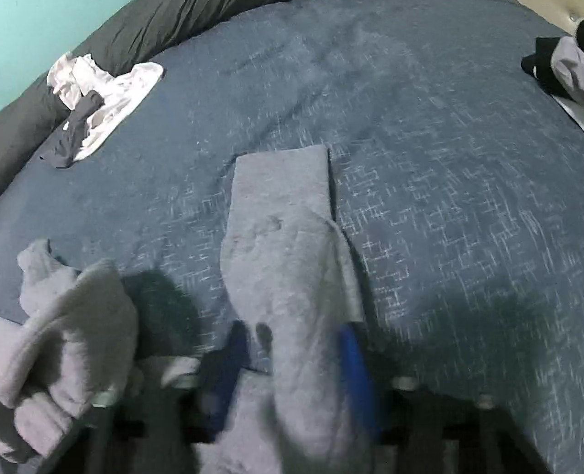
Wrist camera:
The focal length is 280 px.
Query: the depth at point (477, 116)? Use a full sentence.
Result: The distance from the camera to point (477, 116) is 204 mm.
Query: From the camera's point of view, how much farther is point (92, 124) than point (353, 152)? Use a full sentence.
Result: The depth gap between point (353, 152) and the farther point (92, 124) is 218 mm.
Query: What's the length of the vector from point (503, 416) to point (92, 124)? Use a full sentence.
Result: The straight-line distance between point (503, 416) and point (92, 124) is 676 mm.
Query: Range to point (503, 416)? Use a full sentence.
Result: The z-distance from the camera to point (503, 416) is 49 mm.
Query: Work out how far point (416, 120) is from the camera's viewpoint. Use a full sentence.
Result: The photo places point (416, 120) at a depth of 222 mm.
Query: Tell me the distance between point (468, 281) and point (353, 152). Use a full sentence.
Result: A string stretched from point (468, 281) to point (353, 152) would measure 135 mm.
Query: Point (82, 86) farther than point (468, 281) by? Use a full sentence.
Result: From the camera, point (82, 86) is more distant than point (468, 281) by 374 mm.
